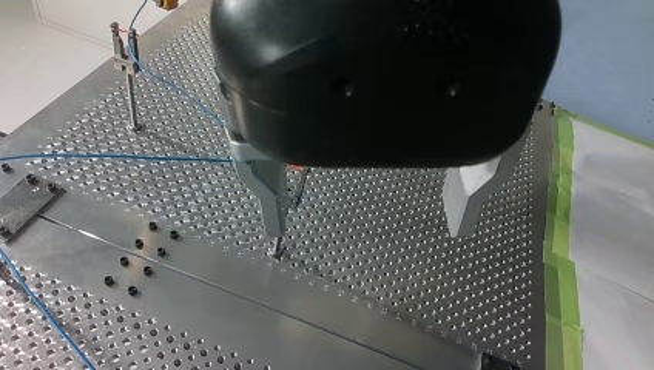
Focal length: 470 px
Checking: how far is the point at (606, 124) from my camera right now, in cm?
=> 103.7 cm
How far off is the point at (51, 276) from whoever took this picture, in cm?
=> 53.7 cm
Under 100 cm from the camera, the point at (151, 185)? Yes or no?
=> yes
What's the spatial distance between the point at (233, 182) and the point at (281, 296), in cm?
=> 19.9 cm
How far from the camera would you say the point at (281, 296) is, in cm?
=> 58.3 cm
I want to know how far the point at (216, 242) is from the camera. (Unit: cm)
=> 61.5 cm
